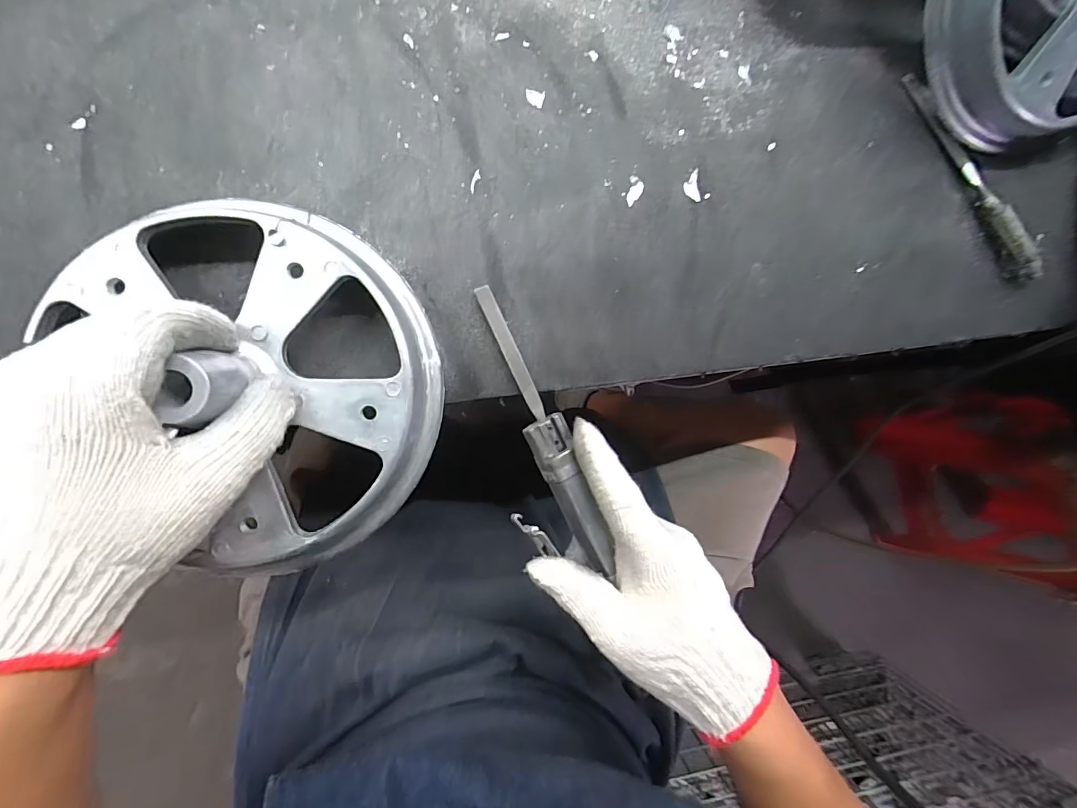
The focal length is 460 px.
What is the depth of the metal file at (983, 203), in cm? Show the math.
Edge pixels: (914, 74), (1025, 284)
Actual span ≈ 17.3 cm
Span in the image = √((1025 - 914)² + (284 - 74)²) = 238 px
Depth = focal length × actual span / span in the image = 460 × 17.3 / 238 = 33.4 cm
